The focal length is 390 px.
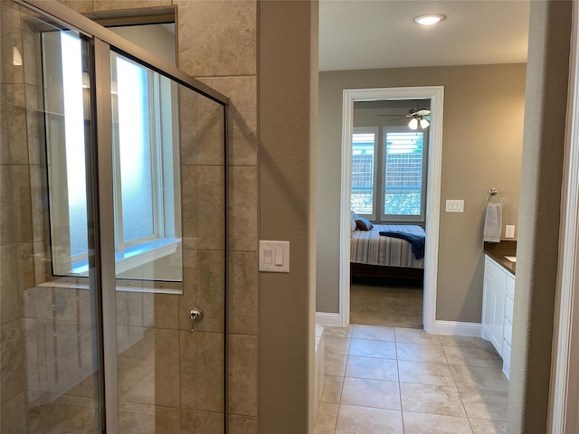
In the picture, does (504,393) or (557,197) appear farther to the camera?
(504,393)

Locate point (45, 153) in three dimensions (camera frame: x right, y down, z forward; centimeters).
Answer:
(-81, -21, 129)

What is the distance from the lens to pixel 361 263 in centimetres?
549

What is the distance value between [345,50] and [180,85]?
2322 mm

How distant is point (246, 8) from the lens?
4.67ft

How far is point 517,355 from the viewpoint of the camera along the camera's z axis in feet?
4.89

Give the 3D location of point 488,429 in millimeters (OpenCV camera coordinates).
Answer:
(1246, 1330, 2410)

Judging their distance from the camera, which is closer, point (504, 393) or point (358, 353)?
point (504, 393)

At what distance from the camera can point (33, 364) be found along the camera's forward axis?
1384 millimetres

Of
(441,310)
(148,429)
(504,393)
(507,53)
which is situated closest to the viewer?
(148,429)

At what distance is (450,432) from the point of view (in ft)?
7.82

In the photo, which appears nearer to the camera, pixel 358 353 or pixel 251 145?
pixel 251 145

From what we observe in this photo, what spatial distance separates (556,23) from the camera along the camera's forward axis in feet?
4.33

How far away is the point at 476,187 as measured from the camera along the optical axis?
3.74 m

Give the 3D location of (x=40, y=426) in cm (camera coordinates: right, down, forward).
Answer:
(-90, 76, 139)

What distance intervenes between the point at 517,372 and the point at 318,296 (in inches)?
107

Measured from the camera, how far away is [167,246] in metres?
1.53

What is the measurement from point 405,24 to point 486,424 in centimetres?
272

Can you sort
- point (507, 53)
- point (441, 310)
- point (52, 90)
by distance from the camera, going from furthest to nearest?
point (441, 310)
point (507, 53)
point (52, 90)

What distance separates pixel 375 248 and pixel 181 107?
435 cm

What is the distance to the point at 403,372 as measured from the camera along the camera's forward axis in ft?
10.3

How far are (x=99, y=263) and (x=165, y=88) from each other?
2.26 feet

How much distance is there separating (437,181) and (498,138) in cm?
68
